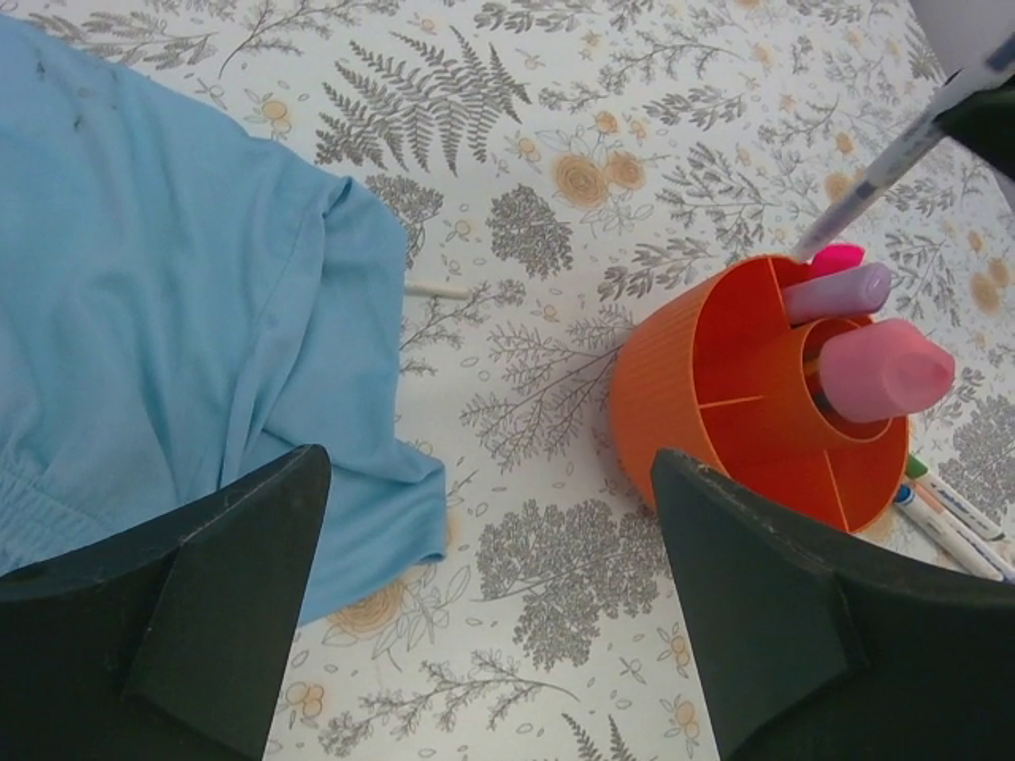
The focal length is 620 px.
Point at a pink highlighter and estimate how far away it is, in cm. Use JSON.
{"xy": [882, 371], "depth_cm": 25.4}
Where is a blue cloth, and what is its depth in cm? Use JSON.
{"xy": [202, 284], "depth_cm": 28.7}
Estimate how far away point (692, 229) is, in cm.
44.4
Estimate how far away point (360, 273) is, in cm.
31.6
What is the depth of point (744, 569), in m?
0.097
